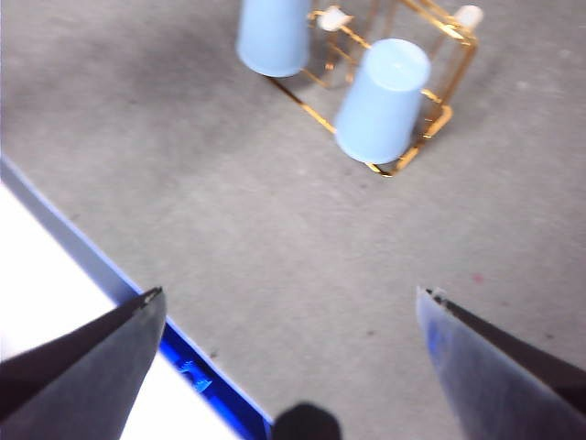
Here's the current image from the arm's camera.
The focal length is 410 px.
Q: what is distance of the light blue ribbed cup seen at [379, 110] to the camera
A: About 374 mm.
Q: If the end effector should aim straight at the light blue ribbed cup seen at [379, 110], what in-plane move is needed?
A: Right: 71 mm, then up: 28 mm.
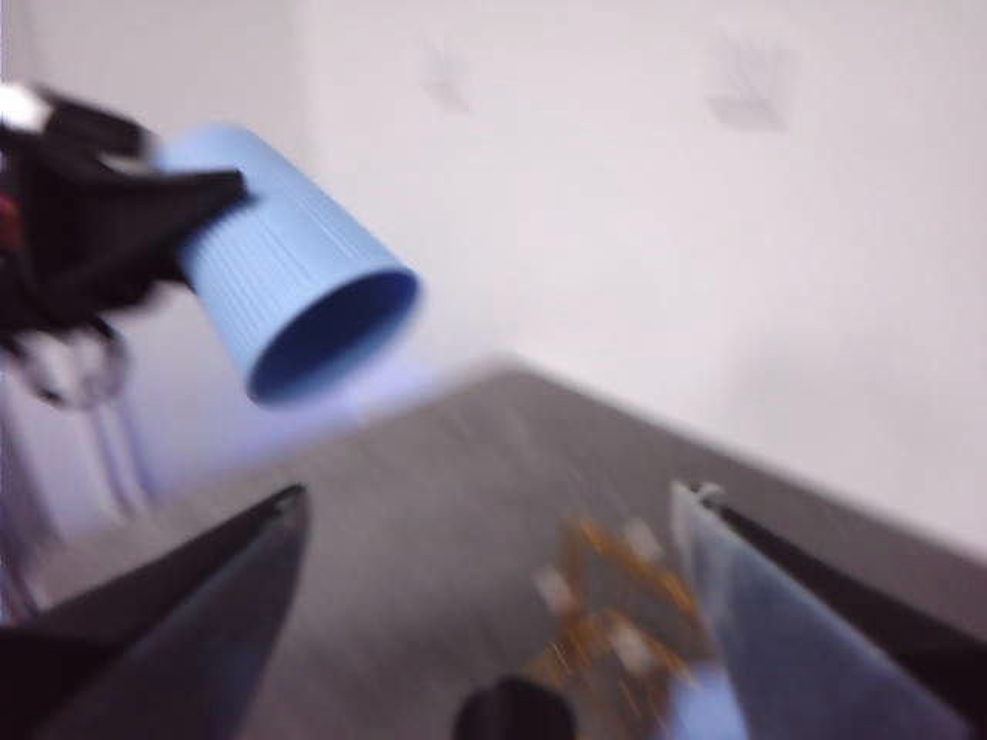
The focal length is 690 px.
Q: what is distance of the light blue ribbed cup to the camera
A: About 273 mm.
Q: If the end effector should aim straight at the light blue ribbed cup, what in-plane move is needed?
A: Left: 80 mm, then up: 1 mm.
